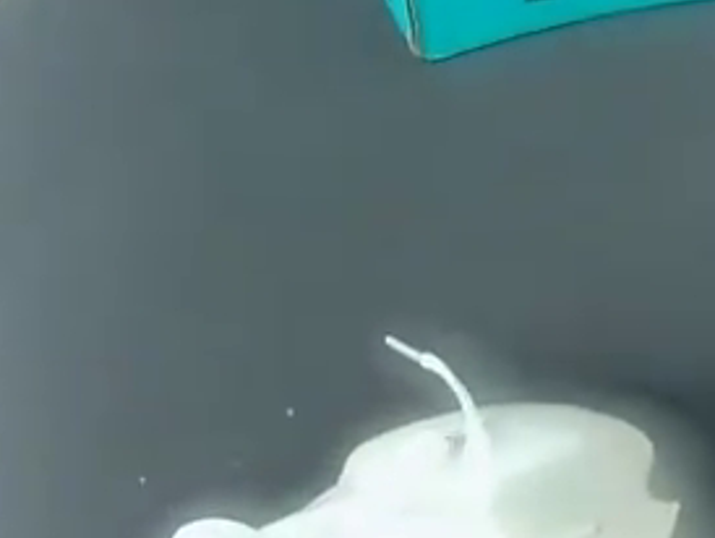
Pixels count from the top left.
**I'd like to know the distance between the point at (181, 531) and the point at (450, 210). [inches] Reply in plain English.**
Roughly 7.4 in.

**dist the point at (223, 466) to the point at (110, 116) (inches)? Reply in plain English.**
Around 8.0 in.

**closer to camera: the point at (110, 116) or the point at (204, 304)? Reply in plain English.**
It looks like the point at (204, 304) is nearer.

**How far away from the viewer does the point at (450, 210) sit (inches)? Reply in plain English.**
The camera is 9.1 in from the point at (450, 210).

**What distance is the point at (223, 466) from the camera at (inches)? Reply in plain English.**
It's 9.0 in away.

